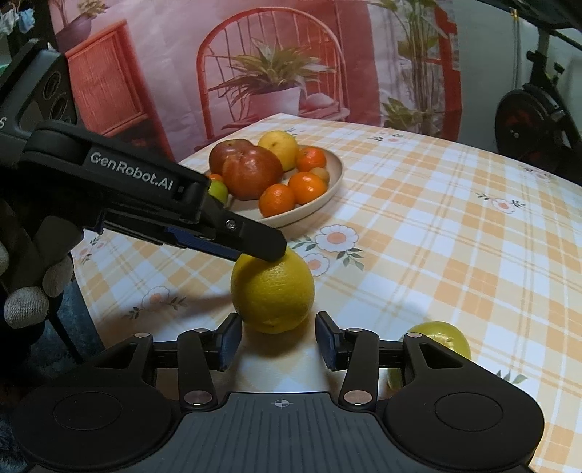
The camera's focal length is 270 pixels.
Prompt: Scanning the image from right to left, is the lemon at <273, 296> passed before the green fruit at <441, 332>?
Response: no

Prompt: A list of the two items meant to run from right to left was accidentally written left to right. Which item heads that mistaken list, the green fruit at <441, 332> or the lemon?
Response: the lemon

